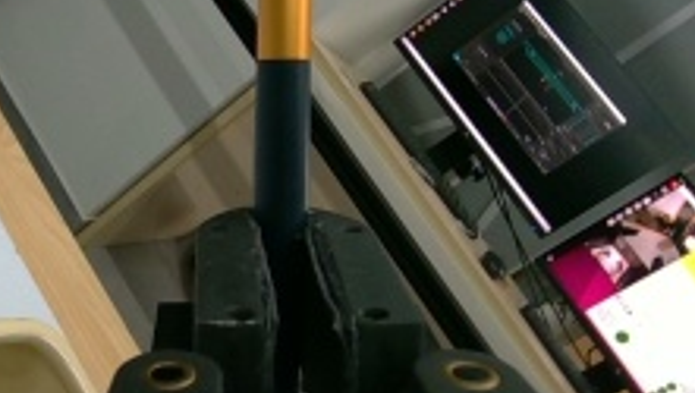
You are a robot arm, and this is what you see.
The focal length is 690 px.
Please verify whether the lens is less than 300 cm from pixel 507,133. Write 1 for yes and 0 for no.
1
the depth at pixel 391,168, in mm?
I'd estimate 1338 mm.
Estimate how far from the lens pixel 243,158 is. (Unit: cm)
I'd say 142.1 cm.
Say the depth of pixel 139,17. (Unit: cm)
Roughly 145.3 cm from the viewpoint.
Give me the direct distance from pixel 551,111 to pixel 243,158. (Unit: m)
Approximately 0.730 m.
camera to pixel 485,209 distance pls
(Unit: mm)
Its depth is about 1996 mm.
